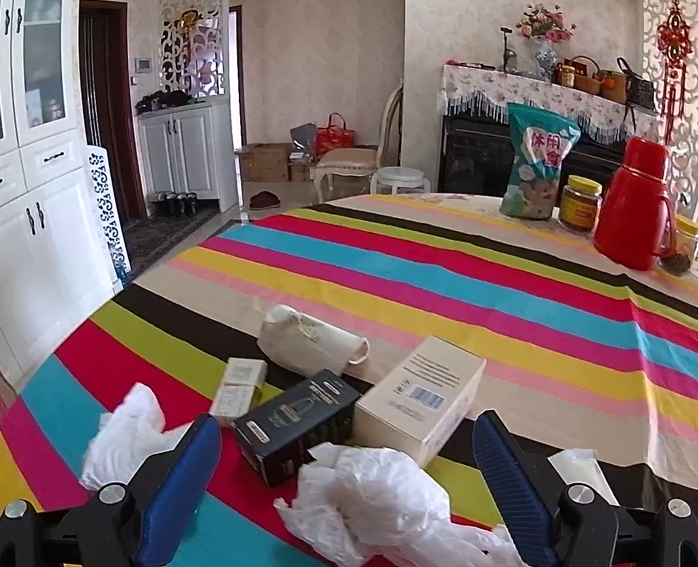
<question>I want to know how far the red thermos at (635, 205) is from the camera. Roughly is fine.</question>
<answer>Roughly 20 inches.</answer>
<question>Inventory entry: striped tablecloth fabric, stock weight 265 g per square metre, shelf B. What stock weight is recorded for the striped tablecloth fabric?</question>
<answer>265 g per square metre</answer>
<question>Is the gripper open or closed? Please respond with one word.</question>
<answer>Open</answer>
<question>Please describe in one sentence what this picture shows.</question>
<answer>A gripper is positioned over a table with a colourful striped cloth holding boxes, crumpled white plastic, a snack bag, jars and a red jug, with a domestic room in the background.</answer>
<question>Compared with the surface at (338, 40), is the jar at (580, 202) closer to the camera?</question>
<answer>Yes.</answer>
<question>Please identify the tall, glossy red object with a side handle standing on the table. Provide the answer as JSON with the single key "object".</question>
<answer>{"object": "thermos jug"}</answer>
